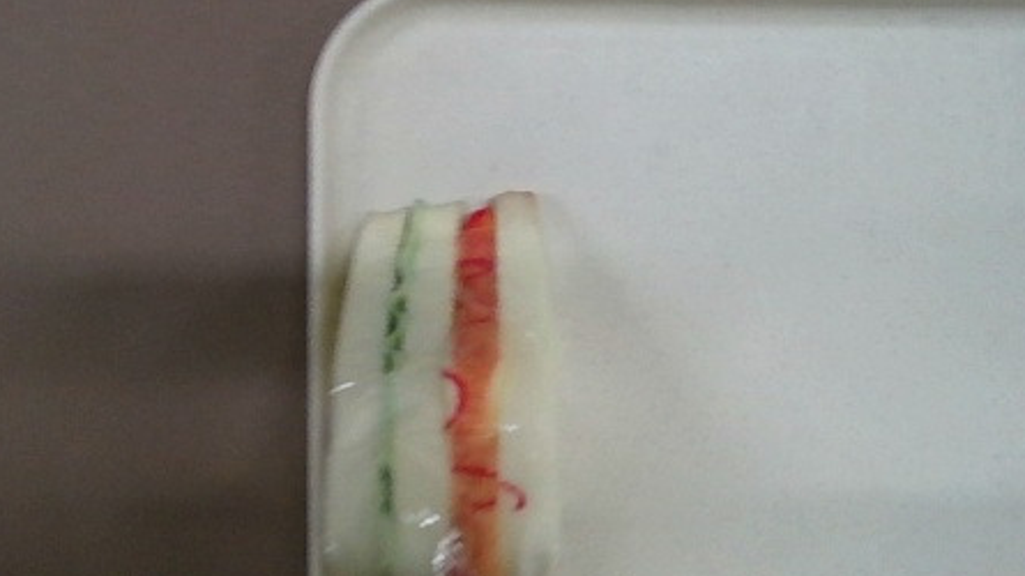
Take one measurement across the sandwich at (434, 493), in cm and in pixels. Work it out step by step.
Physical span: about 5.0 cm
Edge pixels: (323, 493), (556, 493)
Span in pixels = 556 - 323 = 233 px
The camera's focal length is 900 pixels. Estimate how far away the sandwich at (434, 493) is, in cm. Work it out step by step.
Depth = focal length * physical span / span in pixels = 900 * 5.0 / 233 = 19.3 cm
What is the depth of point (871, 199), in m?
0.239
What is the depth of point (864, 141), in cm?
23.8
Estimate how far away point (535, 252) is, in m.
0.235
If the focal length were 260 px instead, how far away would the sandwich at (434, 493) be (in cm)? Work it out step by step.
Depth = focal length * physical span / span in pixels = 260 * 5.0 / 233 = 5.6 cm
